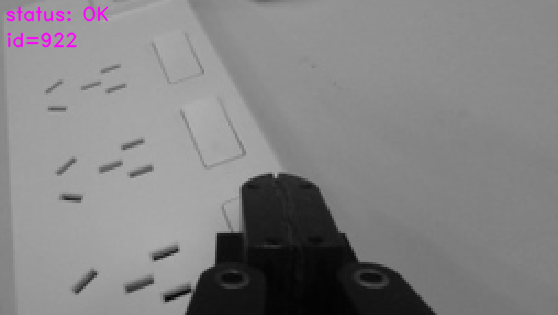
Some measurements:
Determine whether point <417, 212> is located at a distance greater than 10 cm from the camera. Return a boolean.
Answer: True
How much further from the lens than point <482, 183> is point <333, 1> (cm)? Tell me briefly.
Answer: How much farther point <333, 1> is than point <482, 183> from the camera: 7.6 cm.
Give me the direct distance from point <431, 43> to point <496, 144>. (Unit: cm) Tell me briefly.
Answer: The distance of point <431, 43> from point <496, 144> is about 6.2 cm.
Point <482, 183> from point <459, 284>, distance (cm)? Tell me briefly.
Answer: The vector from point <482, 183> to point <459, 284> has a length of 4.1 cm.
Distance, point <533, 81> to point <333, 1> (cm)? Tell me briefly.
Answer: Point <333, 1> lies at a distance from point <533, 81> of about 10.2 cm.
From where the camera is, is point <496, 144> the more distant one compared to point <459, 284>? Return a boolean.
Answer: True
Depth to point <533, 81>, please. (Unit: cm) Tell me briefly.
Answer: The distance from the camera to point <533, 81> is 18.6 cm.
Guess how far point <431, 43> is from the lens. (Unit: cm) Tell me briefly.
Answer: From the lens, point <431, 43> is about 20.4 cm away.
